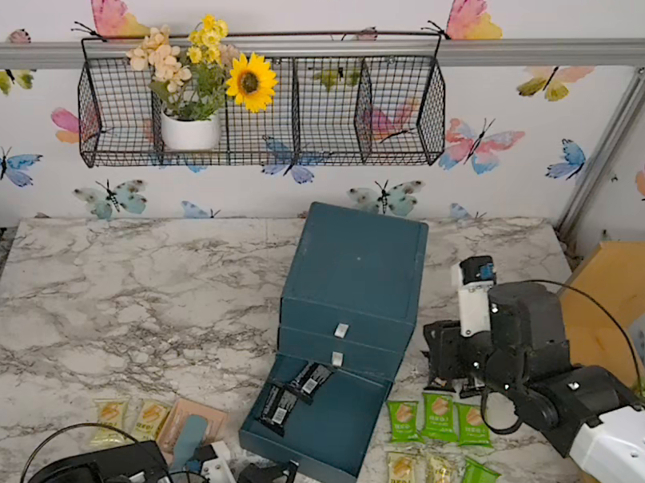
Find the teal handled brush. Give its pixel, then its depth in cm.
(192, 437), 93.4 cm
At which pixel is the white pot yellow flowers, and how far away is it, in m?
(197, 73), 0.869 m
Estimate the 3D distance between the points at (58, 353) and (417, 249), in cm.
62.6
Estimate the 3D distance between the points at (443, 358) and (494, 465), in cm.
30.8
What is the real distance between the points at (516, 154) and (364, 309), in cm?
54.1
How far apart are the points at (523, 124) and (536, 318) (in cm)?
61.6
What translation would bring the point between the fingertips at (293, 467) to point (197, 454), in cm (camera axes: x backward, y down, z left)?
2.4, -2.5, 14.0
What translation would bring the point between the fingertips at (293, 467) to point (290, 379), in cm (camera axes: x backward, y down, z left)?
-9.5, -11.5, -0.2
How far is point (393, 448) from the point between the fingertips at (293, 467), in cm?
16.7
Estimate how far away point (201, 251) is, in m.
1.196
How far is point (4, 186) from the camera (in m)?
1.173
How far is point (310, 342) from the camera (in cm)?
89.7
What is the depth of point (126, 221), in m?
1.237
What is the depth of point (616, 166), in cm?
110.1
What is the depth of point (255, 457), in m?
0.925
